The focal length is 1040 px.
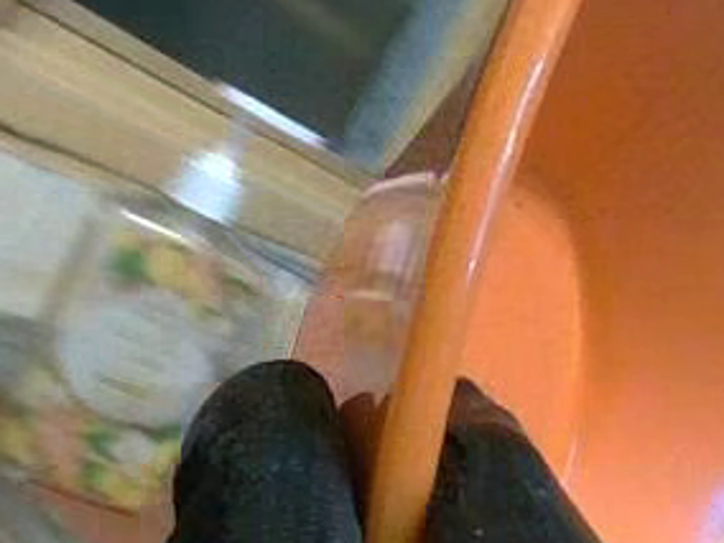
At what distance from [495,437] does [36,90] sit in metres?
0.44

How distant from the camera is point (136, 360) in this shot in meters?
0.40

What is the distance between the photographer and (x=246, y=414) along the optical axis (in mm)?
76

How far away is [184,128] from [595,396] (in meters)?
0.40

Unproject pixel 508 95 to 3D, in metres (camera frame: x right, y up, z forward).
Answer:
(0.010, 0.012, 0.071)

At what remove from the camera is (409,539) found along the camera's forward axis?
7.1cm

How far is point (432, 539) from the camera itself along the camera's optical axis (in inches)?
2.75

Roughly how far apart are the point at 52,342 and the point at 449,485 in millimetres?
350

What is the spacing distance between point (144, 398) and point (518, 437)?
0.35m

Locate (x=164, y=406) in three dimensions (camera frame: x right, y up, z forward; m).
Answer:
(-0.081, -0.056, 0.414)

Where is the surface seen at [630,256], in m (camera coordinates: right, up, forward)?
(0.051, 0.002, 0.200)

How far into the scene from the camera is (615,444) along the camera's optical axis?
206 millimetres

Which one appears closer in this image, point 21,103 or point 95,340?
point 95,340

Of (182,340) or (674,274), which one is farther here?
(182,340)

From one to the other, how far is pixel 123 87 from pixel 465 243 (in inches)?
18.87

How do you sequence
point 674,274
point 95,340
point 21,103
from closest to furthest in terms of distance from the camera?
point 674,274 → point 95,340 → point 21,103

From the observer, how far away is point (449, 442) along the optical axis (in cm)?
7.6

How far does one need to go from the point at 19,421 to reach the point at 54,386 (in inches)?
0.85

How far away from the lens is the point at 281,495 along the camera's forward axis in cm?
6.7

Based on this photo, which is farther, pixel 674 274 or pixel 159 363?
pixel 159 363

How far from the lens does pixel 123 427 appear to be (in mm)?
408

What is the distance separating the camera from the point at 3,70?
1.492ft

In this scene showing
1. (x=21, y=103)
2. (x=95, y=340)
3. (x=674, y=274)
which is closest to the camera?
(x=674, y=274)
